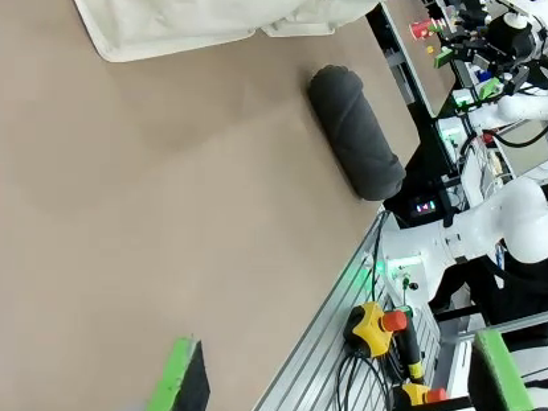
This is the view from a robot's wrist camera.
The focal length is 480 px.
camera range to pixel (507, 189) (cm): 96.8
camera range to pixel (326, 286) (cm): 56.8
camera range to pixel (98, 381) (cm): 29.4
